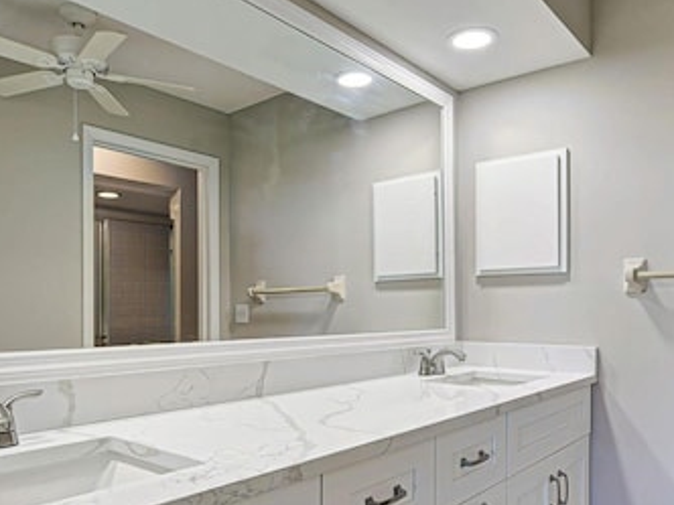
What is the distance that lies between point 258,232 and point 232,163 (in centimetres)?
23

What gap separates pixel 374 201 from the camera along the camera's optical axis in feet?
7.76

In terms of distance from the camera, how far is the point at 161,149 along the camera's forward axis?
1578mm

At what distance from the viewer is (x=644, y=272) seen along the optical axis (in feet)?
6.66

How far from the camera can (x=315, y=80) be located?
2.10 m

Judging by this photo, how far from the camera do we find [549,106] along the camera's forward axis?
2.35 m

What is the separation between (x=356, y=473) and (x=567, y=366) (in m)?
1.42

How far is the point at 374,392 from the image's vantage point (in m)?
1.83

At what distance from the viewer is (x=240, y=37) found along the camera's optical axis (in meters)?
1.79

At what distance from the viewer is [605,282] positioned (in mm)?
2150

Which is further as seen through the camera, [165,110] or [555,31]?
[555,31]

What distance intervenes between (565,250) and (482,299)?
1.34 ft

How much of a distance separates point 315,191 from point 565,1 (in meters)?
1.07

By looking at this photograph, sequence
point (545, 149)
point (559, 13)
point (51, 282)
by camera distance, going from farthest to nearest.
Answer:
point (545, 149) > point (559, 13) > point (51, 282)

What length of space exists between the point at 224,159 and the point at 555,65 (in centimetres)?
140

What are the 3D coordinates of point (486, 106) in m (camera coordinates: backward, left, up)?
(-2.54, -0.64, 0.62)

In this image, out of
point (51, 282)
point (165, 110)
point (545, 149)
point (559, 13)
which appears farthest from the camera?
point (545, 149)

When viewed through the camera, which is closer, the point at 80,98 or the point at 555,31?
the point at 80,98

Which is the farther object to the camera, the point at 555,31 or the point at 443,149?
the point at 443,149

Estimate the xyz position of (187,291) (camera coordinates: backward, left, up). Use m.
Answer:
(-1.60, 0.41, -0.11)

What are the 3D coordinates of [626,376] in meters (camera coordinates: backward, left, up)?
(-2.09, -1.05, -0.45)

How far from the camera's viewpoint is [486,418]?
4.81 ft

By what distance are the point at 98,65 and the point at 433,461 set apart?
1229mm
